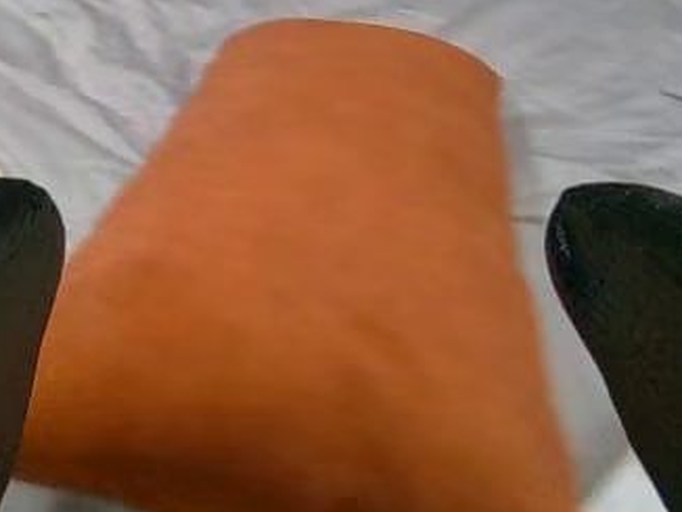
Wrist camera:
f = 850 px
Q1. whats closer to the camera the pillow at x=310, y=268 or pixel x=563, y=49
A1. pillow at x=310, y=268

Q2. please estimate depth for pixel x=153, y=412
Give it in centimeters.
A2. 28.7

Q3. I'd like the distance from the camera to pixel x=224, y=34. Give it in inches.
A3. 31.8

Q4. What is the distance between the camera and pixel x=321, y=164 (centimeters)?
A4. 40.3

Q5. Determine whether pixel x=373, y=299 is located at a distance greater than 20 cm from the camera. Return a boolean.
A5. True

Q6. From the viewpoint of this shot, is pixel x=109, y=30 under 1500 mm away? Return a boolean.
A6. True

